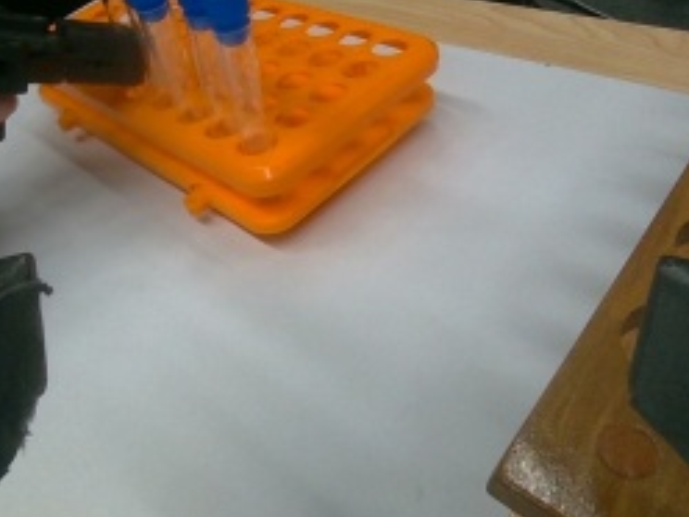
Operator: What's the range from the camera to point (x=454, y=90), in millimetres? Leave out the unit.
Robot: 346
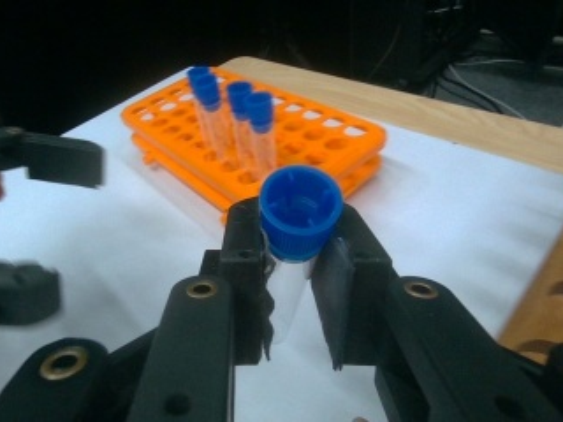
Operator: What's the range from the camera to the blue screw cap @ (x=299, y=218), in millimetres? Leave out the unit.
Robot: 84
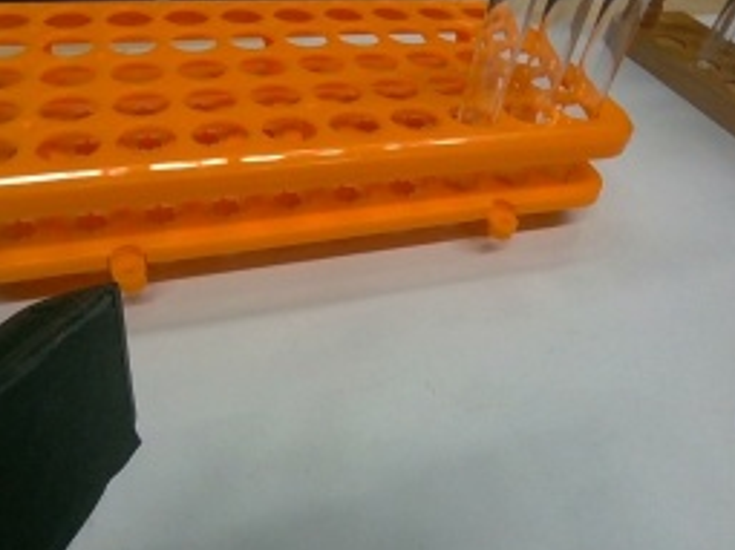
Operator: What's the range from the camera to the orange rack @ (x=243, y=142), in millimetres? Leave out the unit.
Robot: 207
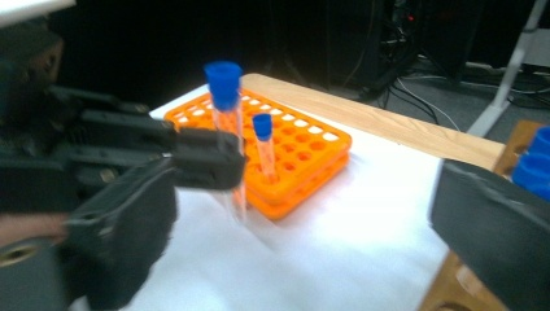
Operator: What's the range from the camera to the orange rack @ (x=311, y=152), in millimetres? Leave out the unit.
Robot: 293
